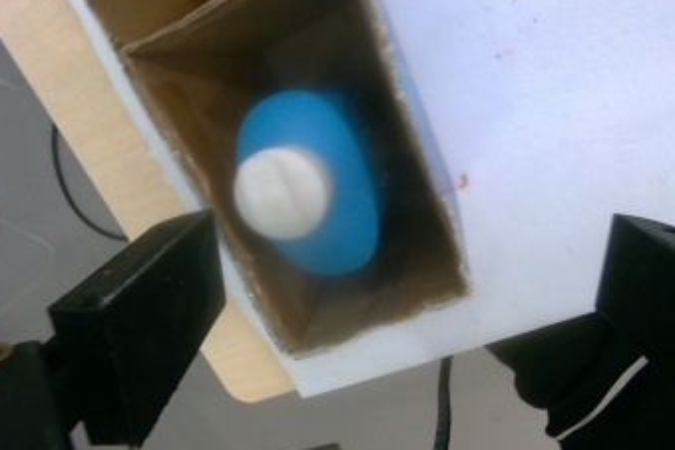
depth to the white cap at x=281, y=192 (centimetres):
14.5
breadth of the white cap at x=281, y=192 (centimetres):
3.2
